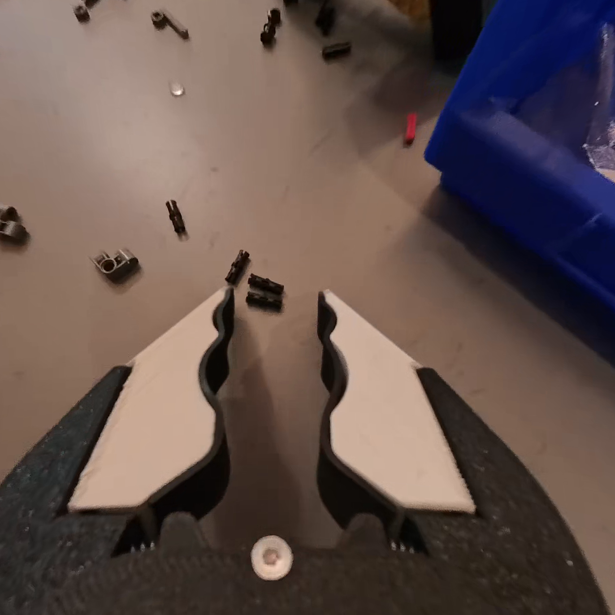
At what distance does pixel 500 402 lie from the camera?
0.512 ft

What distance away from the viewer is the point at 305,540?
0.433 ft

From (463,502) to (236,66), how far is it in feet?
0.764

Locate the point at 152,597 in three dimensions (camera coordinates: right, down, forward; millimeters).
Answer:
(-21, 38, 44)

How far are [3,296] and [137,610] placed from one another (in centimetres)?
16.7

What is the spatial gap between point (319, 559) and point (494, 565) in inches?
1.07

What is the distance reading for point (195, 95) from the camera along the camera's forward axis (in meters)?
0.200

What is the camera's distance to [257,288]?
0.163m

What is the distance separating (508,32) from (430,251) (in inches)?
3.16

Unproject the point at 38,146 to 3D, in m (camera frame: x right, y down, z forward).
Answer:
(-0.140, -0.083, 0.182)

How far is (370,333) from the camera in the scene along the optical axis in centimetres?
10.9

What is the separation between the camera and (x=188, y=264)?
0.546 feet

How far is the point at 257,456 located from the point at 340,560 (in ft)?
0.319

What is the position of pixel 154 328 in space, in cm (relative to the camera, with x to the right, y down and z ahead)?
(-6.8, 1.0, 15.5)

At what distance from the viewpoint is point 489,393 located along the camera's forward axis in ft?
0.515

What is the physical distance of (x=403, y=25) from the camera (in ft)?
0.745

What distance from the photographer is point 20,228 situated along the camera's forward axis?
16.1 centimetres

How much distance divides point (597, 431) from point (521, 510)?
123 millimetres
